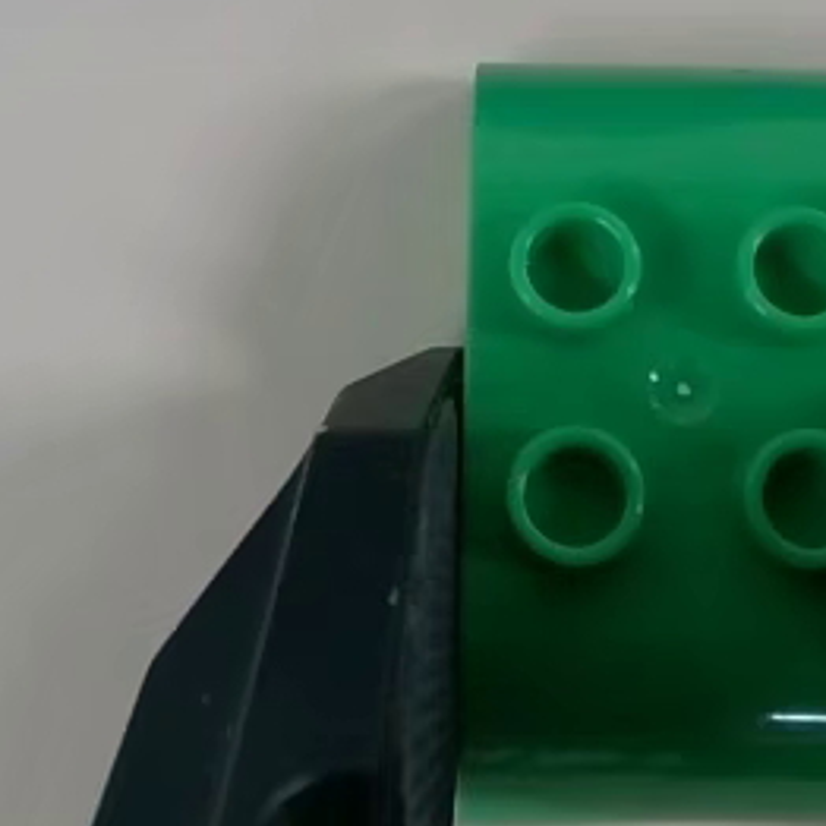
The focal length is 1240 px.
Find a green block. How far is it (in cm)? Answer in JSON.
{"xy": [682, 638], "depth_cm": 8.6}
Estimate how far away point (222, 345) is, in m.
0.108
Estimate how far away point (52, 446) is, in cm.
10.9
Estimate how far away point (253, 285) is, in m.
0.109
